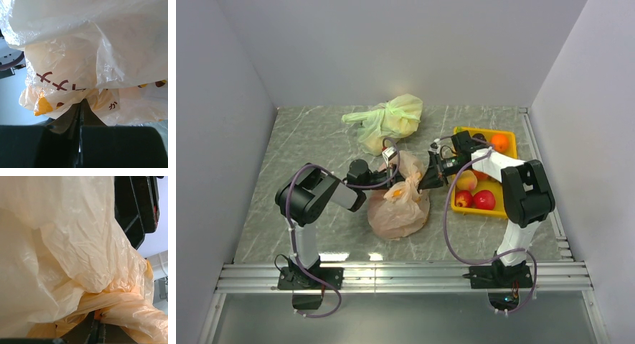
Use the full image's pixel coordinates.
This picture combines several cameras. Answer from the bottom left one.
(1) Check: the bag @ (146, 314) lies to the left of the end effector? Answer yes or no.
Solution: no
